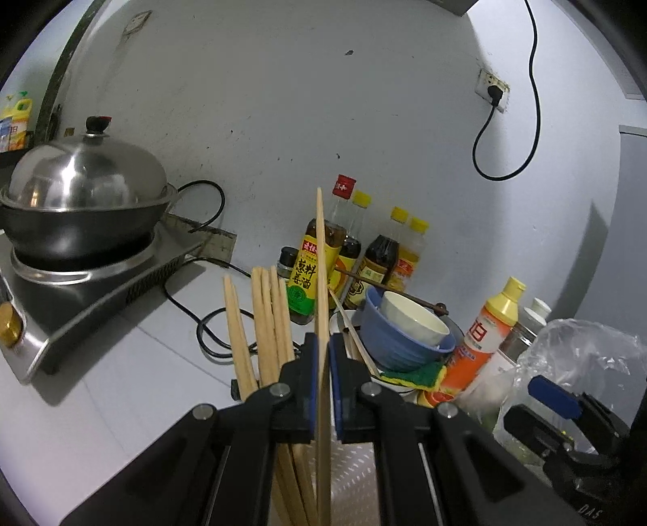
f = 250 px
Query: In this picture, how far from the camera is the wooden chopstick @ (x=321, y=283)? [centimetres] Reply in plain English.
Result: The camera is 15.3 cm from the wooden chopstick @ (x=321, y=283).
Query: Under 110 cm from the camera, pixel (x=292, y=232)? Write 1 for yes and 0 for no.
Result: 1
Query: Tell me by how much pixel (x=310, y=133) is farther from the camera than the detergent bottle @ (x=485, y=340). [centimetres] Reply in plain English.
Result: Something like 17.4 cm.
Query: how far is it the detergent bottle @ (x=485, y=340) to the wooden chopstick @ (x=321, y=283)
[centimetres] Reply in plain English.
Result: ~24.8 cm
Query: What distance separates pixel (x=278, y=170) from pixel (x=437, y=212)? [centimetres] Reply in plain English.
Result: approx 34.4 cm
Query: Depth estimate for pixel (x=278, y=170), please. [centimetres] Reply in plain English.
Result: Depth: 46.3 cm.
